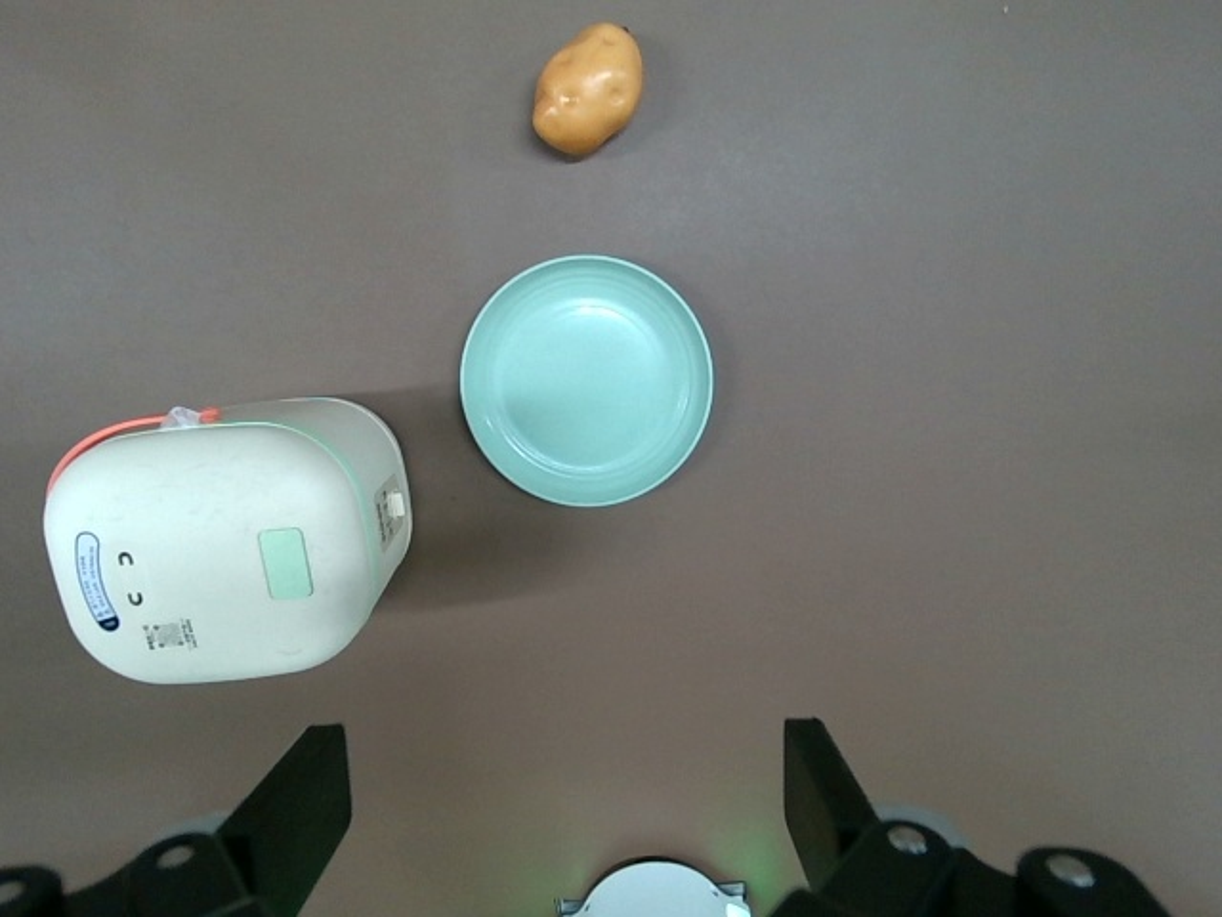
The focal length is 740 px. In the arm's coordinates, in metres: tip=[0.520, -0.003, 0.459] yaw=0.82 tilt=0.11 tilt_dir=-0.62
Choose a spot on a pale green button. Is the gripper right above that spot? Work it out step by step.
Pale green button: at (281, 545)
Where the gripper would land: (601, 393)
Error right in the image ≈ -0.190 m
Error up in the image ≈ -0.059 m
Image right, in the arm's axes = (cos(yaw), sin(yaw)) = (cos(0.82), sin(0.82)) = (0.682, 0.731)
Image up, in the arm's axes = (-sin(yaw), cos(yaw)) = (-0.731, 0.682)
Move = error right × image right + error up × image up = -0.190 × (0.682, 0.731) + (-0.059) × (-0.731, 0.682) = (-0.086, -0.179) m
Target = tip + move = (0.520, -0.003) + (-0.086, -0.179) = (0.434, -0.182) m
Distance to move = √((-0.086)² + (-0.179)²) = 0.199 m
Lined up (within 0.02 m)? 0.199 ≥ 0.02, so no
